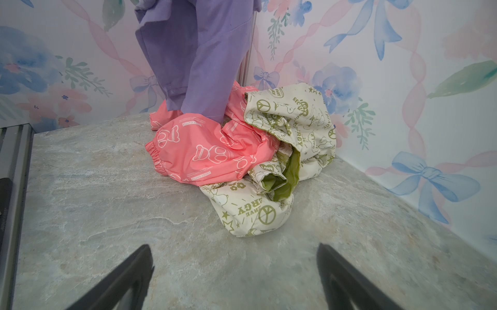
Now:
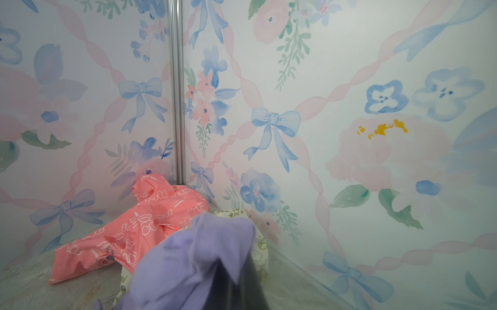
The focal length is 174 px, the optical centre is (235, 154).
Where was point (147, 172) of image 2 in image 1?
hidden
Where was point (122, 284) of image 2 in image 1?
hidden
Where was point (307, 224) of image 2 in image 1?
[386, 122]
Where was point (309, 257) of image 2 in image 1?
[375, 159]
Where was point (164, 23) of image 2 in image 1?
out of view
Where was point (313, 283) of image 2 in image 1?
[374, 182]
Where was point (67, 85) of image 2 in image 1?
out of view
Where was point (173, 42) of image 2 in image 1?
out of view
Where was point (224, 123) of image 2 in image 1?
[308, 8]
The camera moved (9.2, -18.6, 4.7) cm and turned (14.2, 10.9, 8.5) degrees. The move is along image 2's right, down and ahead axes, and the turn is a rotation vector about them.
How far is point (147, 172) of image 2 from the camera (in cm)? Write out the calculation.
Match in image 1: hidden, so can't triangulate
Depth by eye ≈ 69.8 cm
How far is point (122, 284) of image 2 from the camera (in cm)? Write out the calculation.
Match in image 1: hidden, so can't triangulate
Depth by eye ≈ 35.5 cm
